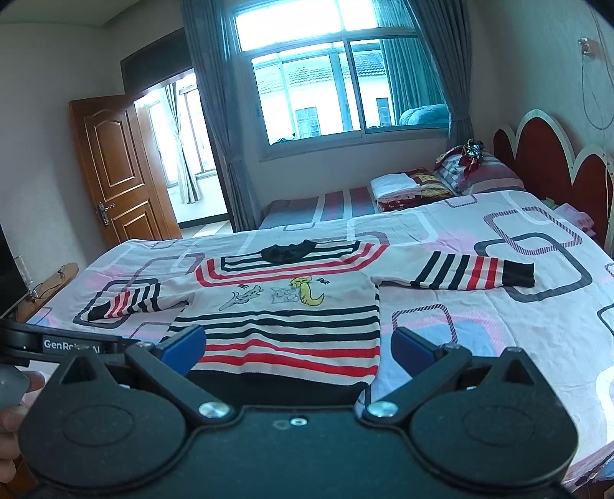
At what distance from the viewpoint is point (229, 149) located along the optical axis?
2.123 meters

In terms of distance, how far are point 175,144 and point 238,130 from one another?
199.4 centimetres

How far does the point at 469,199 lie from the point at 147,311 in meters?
1.050

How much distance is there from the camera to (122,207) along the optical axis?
2015mm

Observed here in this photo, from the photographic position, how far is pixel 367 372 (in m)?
0.390

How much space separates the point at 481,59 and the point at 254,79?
1964 millimetres

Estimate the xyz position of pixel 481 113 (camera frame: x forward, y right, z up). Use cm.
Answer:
(185.0, 151.7, 125.2)

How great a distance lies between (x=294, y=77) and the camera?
220.1 centimetres

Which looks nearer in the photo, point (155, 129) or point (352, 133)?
point (352, 133)

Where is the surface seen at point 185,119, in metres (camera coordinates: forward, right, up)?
(3.456, -1.640, 2.003)

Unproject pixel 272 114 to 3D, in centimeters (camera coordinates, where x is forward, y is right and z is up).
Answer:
(233.4, -26.7, 131.8)

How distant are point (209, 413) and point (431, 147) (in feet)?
8.283

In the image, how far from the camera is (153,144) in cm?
241.0

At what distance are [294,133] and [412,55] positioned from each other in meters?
1.935

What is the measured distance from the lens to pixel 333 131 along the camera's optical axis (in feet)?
7.699

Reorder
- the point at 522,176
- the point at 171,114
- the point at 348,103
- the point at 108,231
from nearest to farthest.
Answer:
the point at 522,176 → the point at 108,231 → the point at 348,103 → the point at 171,114

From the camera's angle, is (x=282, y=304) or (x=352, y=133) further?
(x=352, y=133)

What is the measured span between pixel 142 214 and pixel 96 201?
52.8 centimetres

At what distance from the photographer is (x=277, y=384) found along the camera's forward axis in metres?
0.402

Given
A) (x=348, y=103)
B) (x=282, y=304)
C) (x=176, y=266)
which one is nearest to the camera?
(x=282, y=304)

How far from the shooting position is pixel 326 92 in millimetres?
2243

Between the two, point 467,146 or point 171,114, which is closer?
point 467,146

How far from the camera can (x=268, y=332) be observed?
1.675 ft
